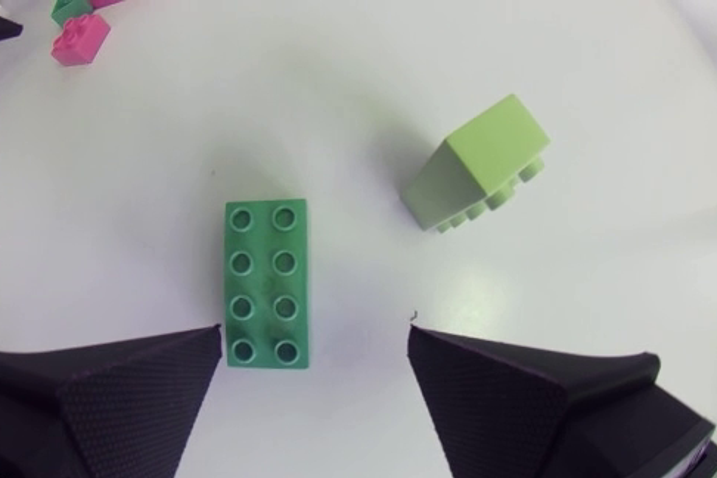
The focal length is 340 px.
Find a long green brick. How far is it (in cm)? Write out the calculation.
Position in the image: (266, 283)
Endpoints: (266, 201), (266, 368)
Size in the image = 368 - 201 = 167 px
Actual size ≈ 6.1 cm
Distance = focal length · actual size / size in the image = 340 · 6.1 / 167 = 12.4 cm
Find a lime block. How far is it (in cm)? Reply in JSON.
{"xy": [477, 163], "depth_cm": 7.8}
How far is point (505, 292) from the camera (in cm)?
13.5
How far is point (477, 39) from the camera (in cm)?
14.9
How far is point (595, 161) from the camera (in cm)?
13.9
